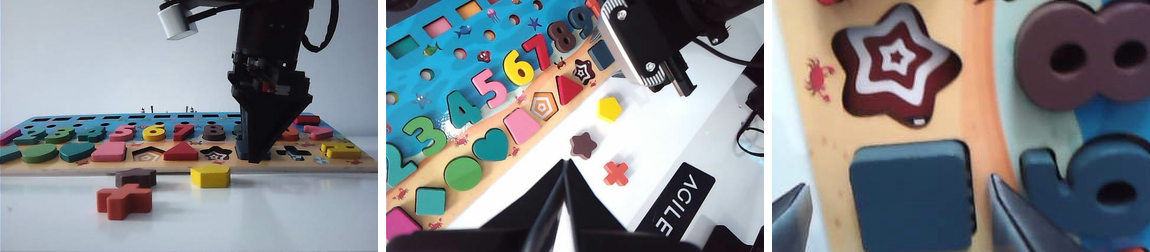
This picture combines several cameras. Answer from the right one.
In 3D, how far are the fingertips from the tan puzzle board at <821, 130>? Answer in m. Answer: ~0.028m
